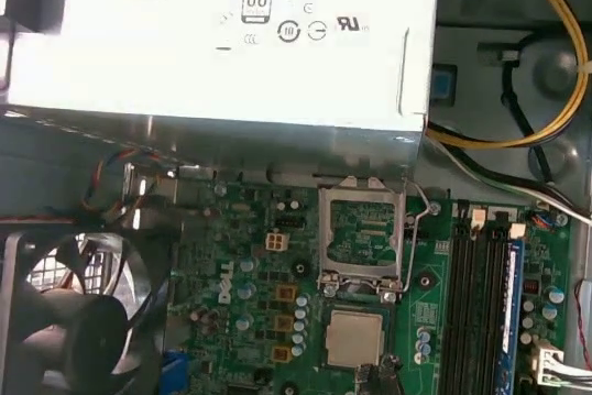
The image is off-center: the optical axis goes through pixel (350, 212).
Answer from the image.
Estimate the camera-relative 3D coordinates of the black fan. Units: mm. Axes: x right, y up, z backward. (-104, -50, -165)
